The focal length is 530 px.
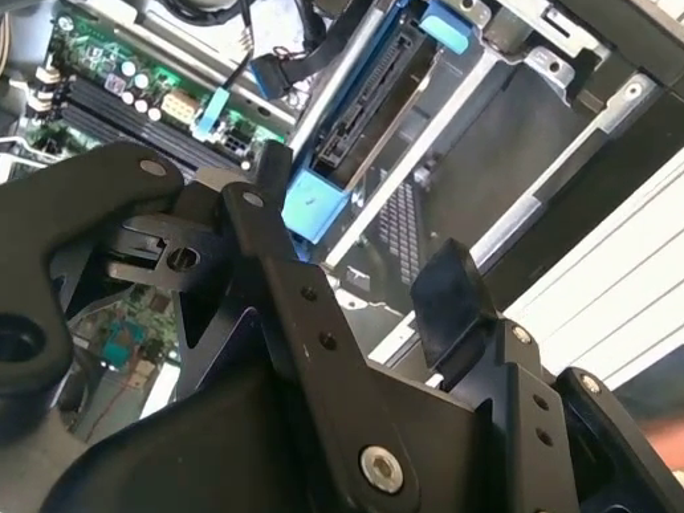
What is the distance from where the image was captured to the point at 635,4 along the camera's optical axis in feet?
0.46

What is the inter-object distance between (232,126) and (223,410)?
292mm

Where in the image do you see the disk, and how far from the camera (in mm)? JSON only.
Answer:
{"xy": [366, 106], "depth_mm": 185}

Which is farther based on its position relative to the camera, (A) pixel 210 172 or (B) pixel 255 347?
(A) pixel 210 172

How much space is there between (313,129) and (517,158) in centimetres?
10.0

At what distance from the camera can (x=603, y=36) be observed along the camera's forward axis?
5.85 inches

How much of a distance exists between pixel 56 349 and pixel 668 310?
0.47 m

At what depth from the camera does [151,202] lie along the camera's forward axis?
0.316 feet

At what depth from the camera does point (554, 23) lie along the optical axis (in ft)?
0.49

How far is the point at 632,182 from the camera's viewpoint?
0.567 feet

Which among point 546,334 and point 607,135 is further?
point 546,334

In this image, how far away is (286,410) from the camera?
0.241 feet

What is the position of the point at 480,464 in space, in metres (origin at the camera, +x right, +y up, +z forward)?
(0.022, -0.033, 0.083)

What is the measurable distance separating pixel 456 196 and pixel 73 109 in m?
0.25

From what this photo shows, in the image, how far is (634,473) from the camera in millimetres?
95

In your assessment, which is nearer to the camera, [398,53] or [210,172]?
[210,172]

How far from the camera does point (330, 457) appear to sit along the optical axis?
6.3cm

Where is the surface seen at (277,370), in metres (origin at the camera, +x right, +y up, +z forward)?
(-0.009, -0.017, 0.078)
